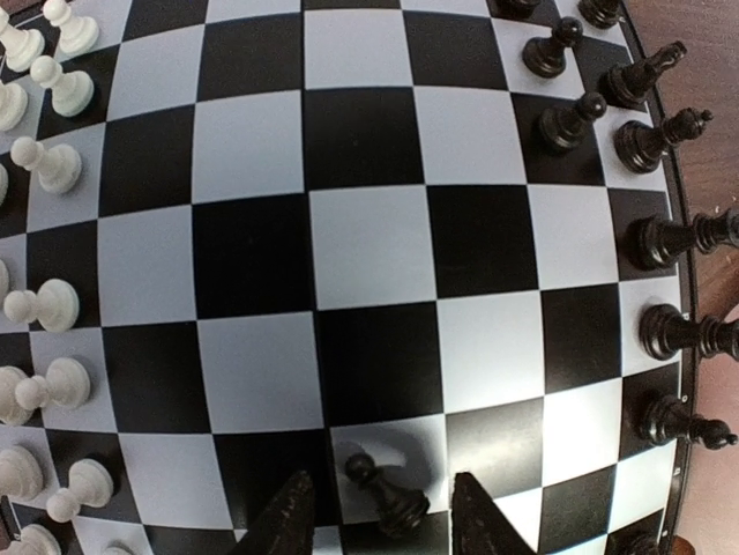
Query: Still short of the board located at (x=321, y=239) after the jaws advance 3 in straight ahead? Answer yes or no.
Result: No
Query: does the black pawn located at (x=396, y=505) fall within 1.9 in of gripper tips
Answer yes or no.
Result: Yes
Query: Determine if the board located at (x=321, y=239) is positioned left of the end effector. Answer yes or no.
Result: Yes
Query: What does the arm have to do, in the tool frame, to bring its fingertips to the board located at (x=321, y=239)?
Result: Left 0.7 in, then up 2.2 in, then forward 1.3 in
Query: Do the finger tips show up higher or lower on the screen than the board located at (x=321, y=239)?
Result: Lower
